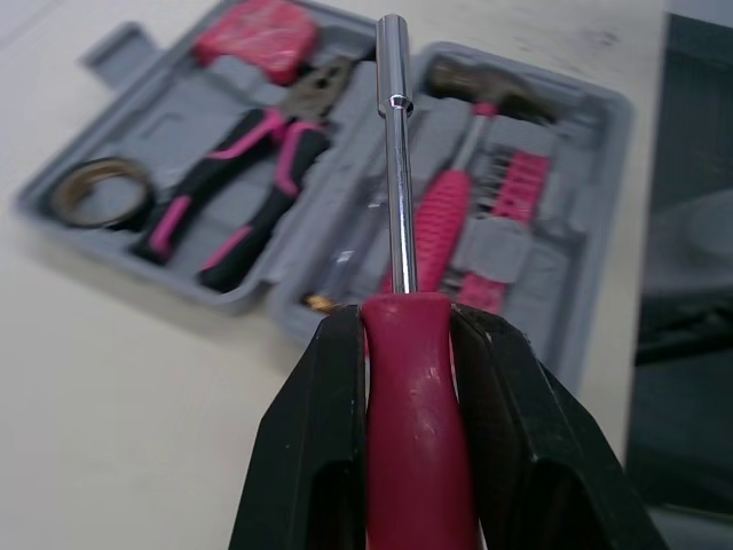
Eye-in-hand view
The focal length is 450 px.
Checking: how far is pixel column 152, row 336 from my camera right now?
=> 0.186 m
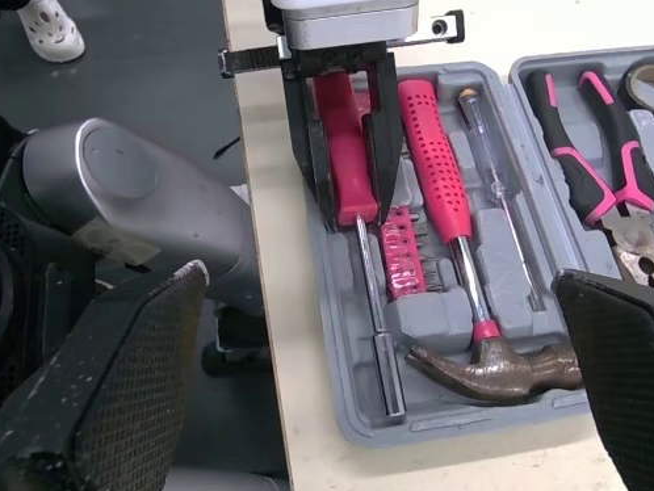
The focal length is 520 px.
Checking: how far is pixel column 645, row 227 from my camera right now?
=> 0.249 m
